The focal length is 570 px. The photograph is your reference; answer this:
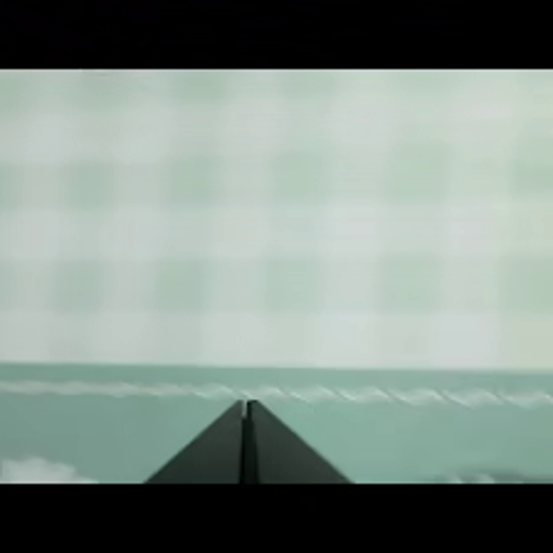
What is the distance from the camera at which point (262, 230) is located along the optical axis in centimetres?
40.6

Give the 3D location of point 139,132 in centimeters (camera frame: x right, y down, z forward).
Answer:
(-7.4, -12.9, 41.7)

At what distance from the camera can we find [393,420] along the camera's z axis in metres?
0.39

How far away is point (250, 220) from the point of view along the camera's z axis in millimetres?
407

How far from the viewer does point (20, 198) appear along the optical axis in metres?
0.43

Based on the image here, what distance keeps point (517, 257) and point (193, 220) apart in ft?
0.73

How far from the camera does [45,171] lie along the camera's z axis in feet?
1.41

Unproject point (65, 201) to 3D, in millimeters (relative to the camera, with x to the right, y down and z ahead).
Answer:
(-132, -80, 427)

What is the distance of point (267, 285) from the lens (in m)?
0.41

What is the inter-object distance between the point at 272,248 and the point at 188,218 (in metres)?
0.07

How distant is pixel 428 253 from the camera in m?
0.38

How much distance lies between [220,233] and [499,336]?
0.665 feet

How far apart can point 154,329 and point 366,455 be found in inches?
6.95

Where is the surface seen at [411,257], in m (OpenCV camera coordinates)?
(0.116, -0.034, 0.385)

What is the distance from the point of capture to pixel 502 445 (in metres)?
0.38

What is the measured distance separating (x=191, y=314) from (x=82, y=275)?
0.09 meters

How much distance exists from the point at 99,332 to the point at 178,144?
15.1 cm

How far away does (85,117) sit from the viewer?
42.4cm
